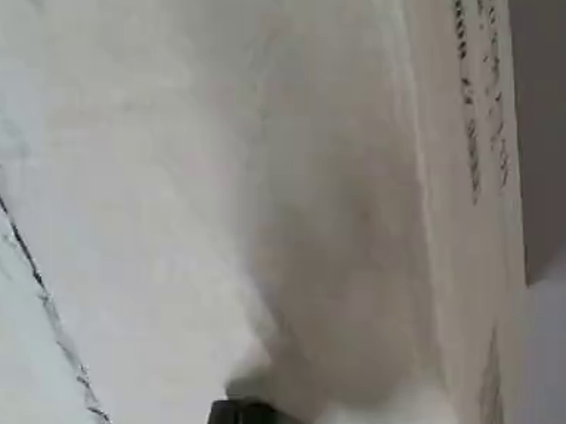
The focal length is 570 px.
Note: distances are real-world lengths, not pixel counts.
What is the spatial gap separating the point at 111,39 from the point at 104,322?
7.5 cm

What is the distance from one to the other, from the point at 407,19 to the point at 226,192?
0.165 feet

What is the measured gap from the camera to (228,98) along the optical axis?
115 mm

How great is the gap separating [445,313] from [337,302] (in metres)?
0.03

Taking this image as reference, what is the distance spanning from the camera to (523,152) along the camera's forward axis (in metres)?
0.28

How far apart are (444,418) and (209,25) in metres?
0.10

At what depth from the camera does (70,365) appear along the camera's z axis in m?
0.16

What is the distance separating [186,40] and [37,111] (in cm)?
4.1

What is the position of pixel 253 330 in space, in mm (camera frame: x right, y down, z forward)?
(-7, 29, 139)

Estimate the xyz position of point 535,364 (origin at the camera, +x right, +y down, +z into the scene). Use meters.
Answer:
(0.148, 0.089, 0.331)

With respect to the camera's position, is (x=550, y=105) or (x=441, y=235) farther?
(x=550, y=105)

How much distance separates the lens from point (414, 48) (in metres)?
0.11

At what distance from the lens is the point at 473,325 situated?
162 mm

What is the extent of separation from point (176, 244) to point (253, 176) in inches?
1.06

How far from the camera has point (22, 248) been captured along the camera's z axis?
0.483 feet

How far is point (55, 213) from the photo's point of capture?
0.14m

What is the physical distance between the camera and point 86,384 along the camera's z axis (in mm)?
165

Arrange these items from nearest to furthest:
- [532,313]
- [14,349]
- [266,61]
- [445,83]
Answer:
1. [266,61]
2. [445,83]
3. [14,349]
4. [532,313]

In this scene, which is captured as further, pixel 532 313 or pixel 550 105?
pixel 532 313

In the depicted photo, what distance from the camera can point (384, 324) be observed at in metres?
0.13

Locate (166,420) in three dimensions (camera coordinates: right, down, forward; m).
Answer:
(-0.033, 0.060, 0.162)

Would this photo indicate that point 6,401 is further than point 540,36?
No

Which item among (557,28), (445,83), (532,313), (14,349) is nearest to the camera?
(445,83)
